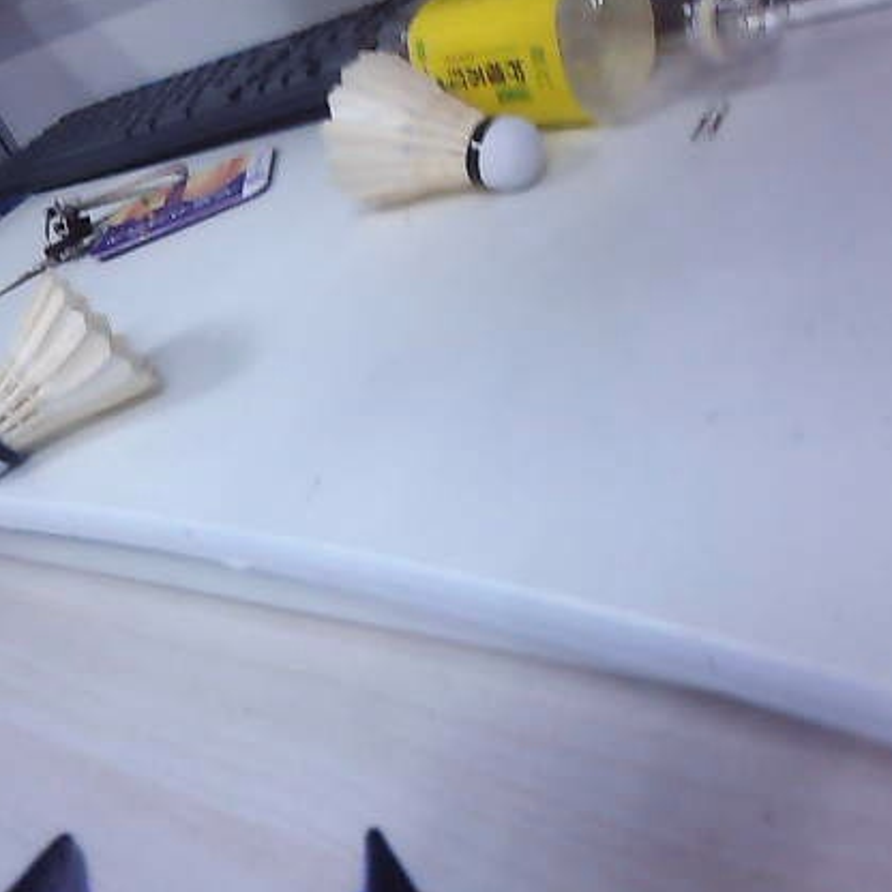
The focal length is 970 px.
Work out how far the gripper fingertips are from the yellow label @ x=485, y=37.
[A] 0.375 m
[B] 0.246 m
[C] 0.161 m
A
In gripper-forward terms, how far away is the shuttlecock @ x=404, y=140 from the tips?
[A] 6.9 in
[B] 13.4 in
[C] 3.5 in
B
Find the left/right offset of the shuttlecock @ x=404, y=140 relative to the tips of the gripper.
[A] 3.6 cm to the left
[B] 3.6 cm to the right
B
